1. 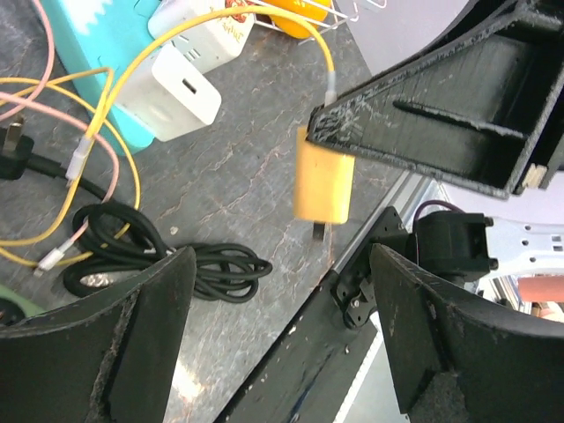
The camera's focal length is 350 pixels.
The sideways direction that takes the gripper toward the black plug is left.
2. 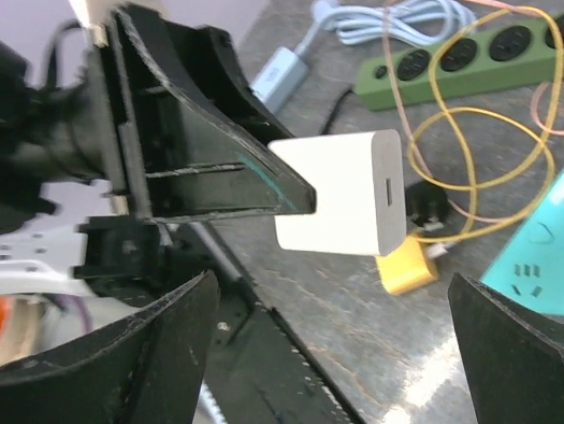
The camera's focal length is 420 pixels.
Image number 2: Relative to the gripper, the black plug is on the right.
